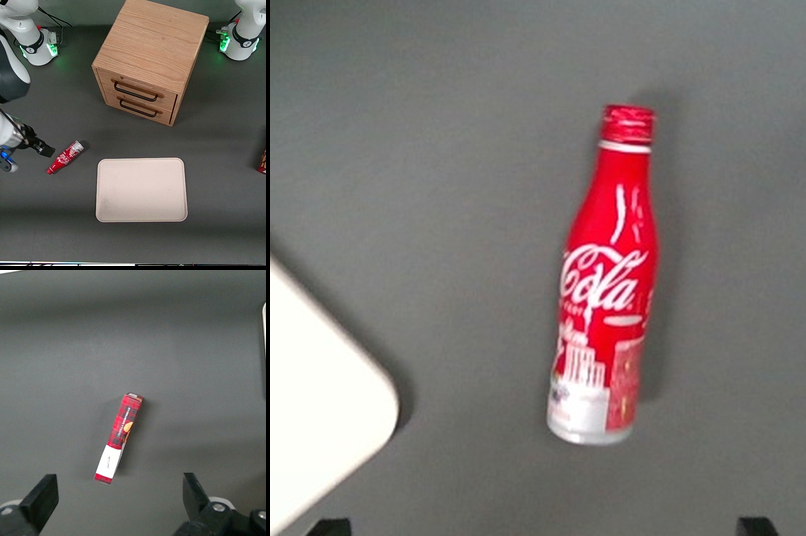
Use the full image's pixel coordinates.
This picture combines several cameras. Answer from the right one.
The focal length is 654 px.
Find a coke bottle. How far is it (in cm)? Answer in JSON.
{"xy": [605, 289], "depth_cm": 35.6}
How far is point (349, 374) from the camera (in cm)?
41.7
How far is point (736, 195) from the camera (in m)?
0.389
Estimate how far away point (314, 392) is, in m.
0.420
